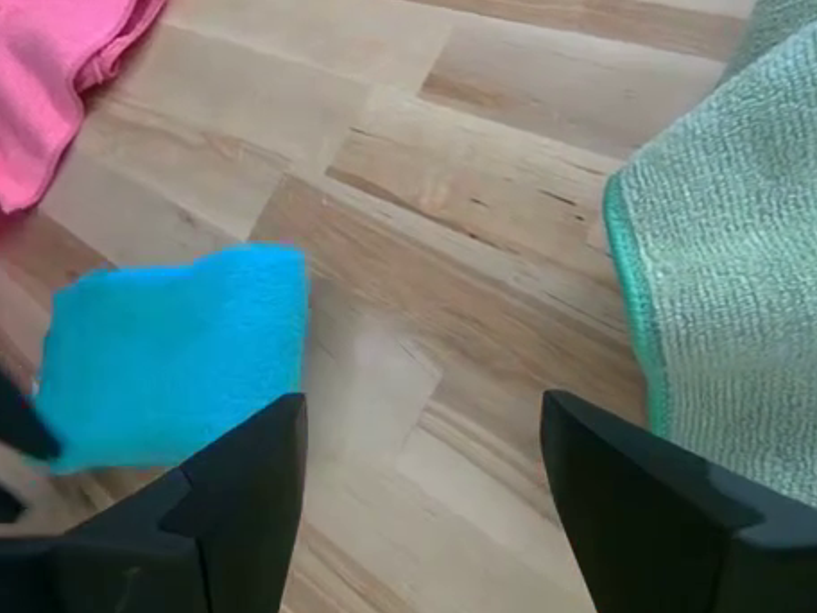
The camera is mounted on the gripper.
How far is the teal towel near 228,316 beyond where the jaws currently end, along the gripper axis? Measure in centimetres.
8.5 centimetres along the approach axis.
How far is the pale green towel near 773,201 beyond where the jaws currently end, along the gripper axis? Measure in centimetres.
5.0 centimetres along the approach axis.
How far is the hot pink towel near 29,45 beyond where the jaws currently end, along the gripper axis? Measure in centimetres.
30.1 centimetres along the approach axis.
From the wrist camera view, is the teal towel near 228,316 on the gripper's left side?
Yep
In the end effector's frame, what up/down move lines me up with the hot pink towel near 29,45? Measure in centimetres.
In the gripper's frame, the vertical correction needed to align with the hot pink towel near 29,45 is 8.9 centimetres up.
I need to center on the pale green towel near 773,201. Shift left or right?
Right, judging by the image.
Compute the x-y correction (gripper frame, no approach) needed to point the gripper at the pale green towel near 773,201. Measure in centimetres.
You'd move 8.9 centimetres to the right and 3.2 centimetres up.
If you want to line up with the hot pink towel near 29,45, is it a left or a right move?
Pretty sure it's left.
